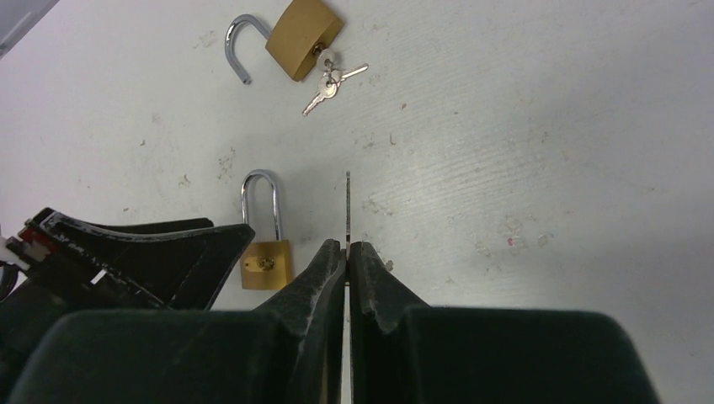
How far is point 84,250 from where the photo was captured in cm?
20.7

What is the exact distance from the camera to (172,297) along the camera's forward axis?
0.238 metres

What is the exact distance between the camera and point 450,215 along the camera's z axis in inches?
10.86

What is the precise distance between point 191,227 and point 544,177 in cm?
28.6

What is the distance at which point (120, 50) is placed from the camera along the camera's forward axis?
1.582 ft

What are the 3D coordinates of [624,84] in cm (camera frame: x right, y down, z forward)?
(16.8, -7.3, 22.4)

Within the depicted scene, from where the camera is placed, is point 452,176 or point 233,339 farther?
point 452,176

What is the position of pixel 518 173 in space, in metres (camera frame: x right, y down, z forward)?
(0.114, -0.019, 0.253)

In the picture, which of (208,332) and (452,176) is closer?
(208,332)

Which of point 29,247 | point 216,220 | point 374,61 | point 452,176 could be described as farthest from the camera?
point 216,220

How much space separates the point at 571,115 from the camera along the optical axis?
23.8 cm

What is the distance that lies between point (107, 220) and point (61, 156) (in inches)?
6.24

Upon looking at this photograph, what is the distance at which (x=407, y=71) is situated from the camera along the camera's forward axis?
0.292 meters

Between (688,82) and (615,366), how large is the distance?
26.2 centimetres

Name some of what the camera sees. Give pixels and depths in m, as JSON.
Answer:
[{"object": "open padlock", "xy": [303, 39], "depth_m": 0.320}, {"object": "key", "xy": [347, 206], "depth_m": 0.318}]

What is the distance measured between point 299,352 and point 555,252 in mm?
242

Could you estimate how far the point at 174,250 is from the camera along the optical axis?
0.806 ft

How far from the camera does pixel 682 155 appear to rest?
21.1 centimetres
